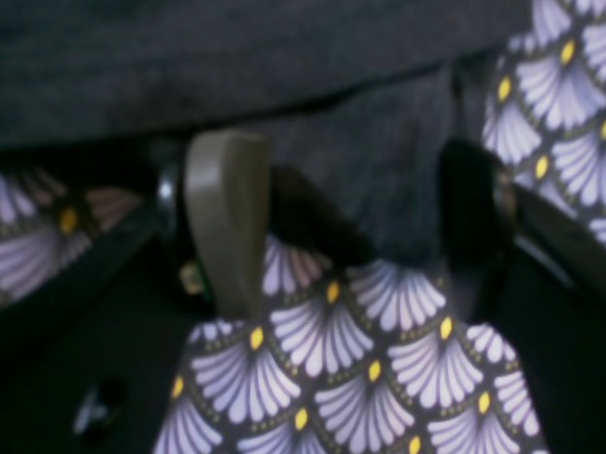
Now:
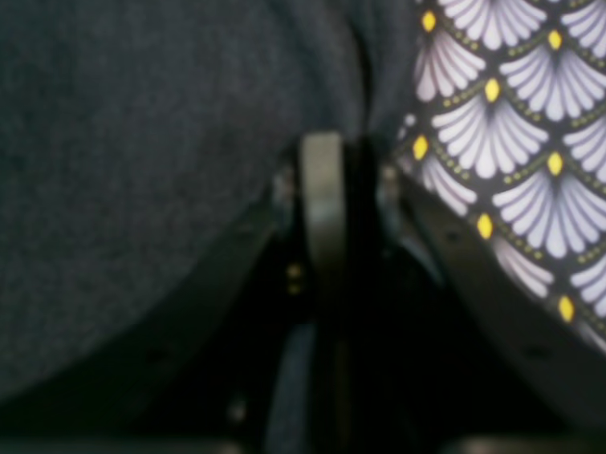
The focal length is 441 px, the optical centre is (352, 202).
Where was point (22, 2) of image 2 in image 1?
out of view
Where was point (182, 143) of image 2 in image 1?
out of view
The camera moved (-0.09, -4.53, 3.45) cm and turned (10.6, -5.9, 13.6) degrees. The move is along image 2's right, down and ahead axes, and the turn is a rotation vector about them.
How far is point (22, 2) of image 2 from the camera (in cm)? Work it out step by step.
Match in image 1: out of view, so can't triangulate
Depth ~ 13.2 cm
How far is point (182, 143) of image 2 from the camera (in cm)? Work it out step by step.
Match in image 1: out of view, so can't triangulate
Depth ~ 12.7 cm
